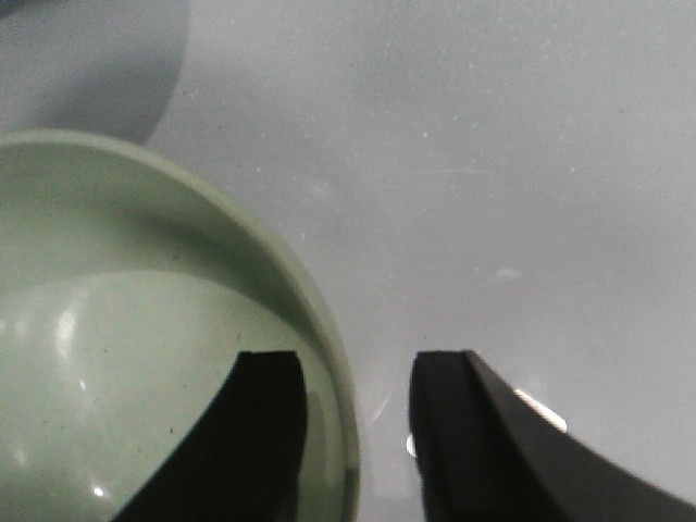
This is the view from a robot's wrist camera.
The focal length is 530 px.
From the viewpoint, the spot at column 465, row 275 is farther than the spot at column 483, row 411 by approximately 68 mm.
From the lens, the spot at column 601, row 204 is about 151 mm away.
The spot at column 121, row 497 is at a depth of 166 mm.
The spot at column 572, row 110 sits 150 mm from the camera.
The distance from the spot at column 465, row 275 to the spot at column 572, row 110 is 55 mm.
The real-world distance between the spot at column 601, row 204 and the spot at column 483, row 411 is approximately 86 mm.
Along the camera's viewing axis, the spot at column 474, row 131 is 155 mm out.
